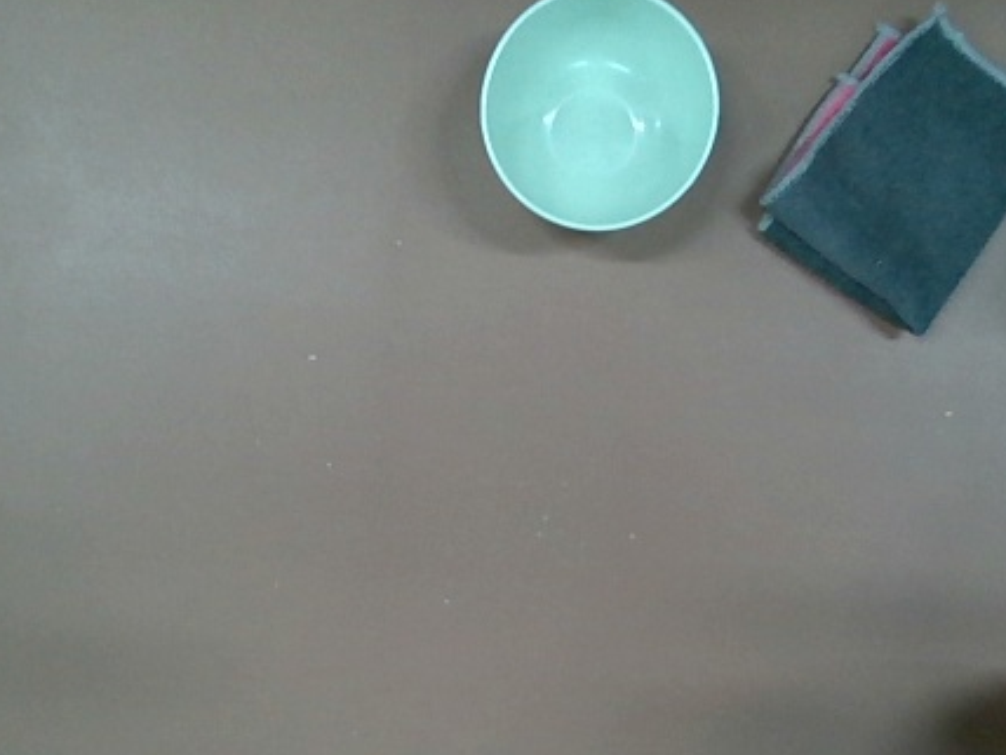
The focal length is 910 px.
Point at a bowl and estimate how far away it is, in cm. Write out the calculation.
Position in the image: (598, 92)
Edge pixels: (480, 107), (718, 107)
Span in the image = 718 − 480 = 238 px
True span ≈ 12.0 cm
Depth = focal length × true span ÷ span in the image = 910 × 12.0 ÷ 238 = 45.9 cm
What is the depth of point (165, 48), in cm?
50.8
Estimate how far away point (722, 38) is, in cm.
49.8
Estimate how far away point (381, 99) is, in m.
0.508
